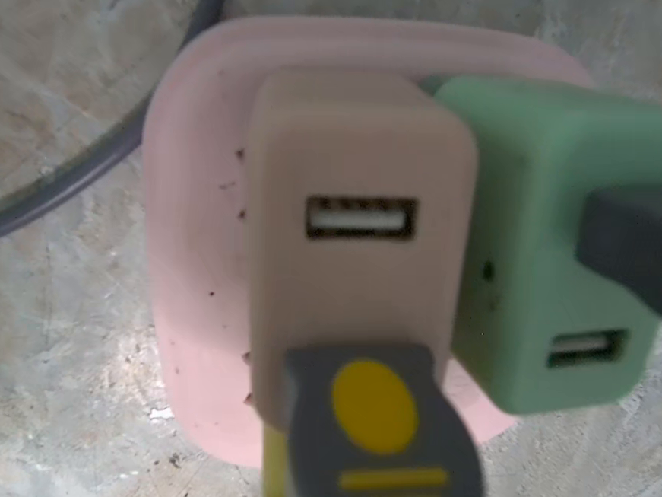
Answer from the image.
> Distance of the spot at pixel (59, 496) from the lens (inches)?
6.0 in.
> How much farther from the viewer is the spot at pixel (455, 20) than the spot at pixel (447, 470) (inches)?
2.7 in.
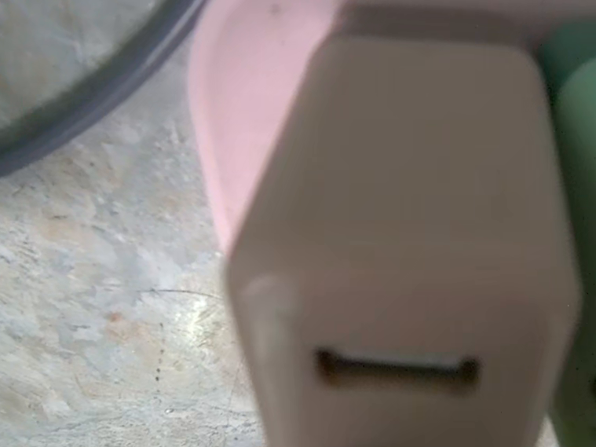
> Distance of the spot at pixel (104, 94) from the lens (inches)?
4.7 in.
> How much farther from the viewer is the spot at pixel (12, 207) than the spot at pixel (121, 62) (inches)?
1.1 in.
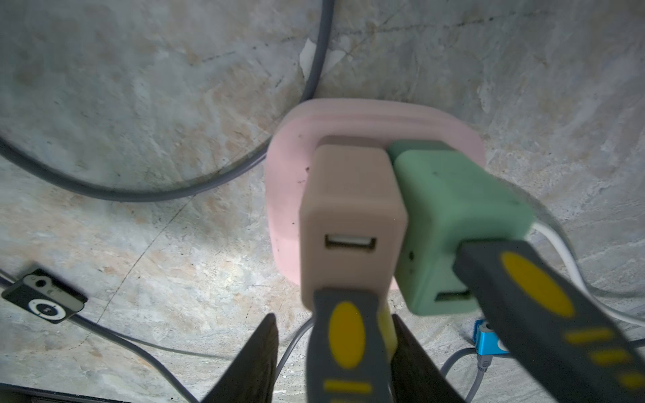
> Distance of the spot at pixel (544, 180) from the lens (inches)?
5.5 in.
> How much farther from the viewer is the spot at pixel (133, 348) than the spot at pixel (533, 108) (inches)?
3.8 in.
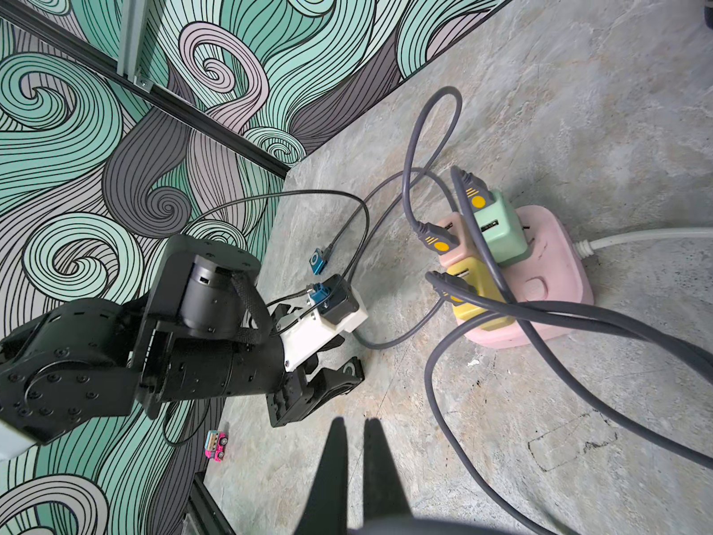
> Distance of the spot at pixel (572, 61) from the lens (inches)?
11.7 in.
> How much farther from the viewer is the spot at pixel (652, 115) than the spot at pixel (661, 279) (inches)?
1.3 in.
